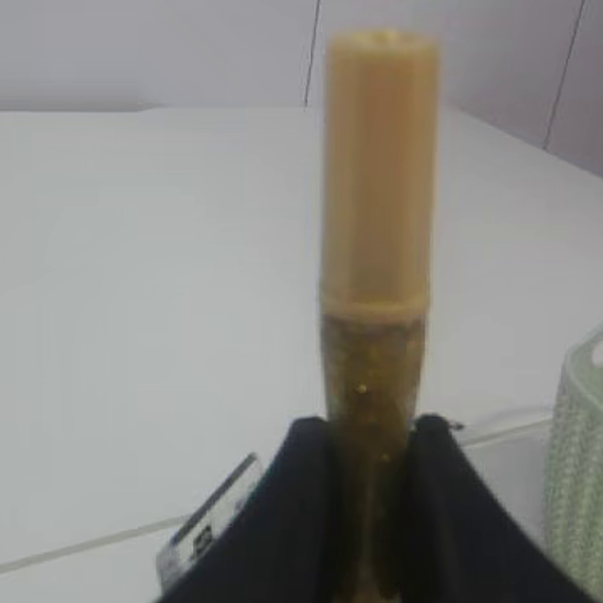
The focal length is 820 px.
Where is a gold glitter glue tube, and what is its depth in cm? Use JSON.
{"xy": [380, 69], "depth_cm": 8.8}
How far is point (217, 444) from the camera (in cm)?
38.8
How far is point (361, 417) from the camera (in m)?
0.102
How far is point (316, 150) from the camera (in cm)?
81.6
